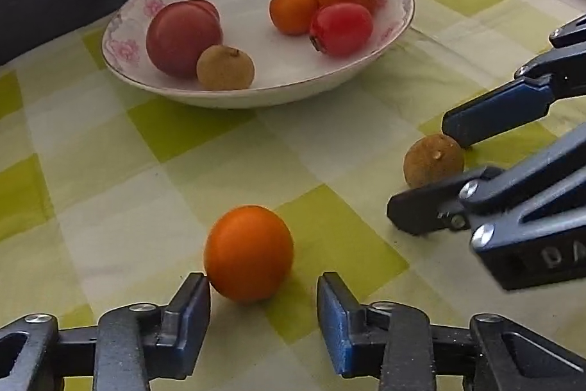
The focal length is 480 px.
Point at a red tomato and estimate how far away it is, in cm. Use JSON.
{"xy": [341, 27], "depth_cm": 24.7}
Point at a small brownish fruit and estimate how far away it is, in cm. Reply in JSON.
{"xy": [434, 157], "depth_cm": 18.3}
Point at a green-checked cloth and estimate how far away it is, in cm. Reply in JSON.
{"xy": [70, 192], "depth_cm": 22.3}
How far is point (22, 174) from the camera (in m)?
0.24
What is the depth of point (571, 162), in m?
0.12
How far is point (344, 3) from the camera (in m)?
0.25
